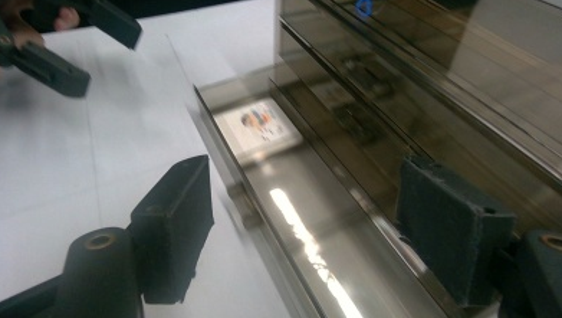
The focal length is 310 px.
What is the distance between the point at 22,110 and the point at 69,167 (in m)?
0.093

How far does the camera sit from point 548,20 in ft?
0.630

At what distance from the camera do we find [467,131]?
12.4 cm

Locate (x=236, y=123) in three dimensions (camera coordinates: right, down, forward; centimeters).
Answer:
(-3.7, -2.9, 25.6)

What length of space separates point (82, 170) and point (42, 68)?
7.4 centimetres

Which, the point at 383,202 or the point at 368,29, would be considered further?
the point at 383,202

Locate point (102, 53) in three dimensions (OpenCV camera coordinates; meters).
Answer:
(-0.190, -0.112, 0.329)

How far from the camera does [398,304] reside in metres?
0.173

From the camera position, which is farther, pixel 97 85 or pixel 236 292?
pixel 97 85

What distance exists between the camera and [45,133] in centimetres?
25.2

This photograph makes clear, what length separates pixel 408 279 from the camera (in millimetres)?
182

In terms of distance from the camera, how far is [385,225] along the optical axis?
20.0cm

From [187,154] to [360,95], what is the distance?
5.44 inches

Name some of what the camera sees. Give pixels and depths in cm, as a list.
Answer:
- drawer (311,225): 20.2 cm
- card (260,128): 25.3 cm

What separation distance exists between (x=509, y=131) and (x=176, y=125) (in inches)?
8.96

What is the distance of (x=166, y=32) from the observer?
0.362 m

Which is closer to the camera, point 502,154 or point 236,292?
point 502,154

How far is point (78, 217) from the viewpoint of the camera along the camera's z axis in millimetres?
203
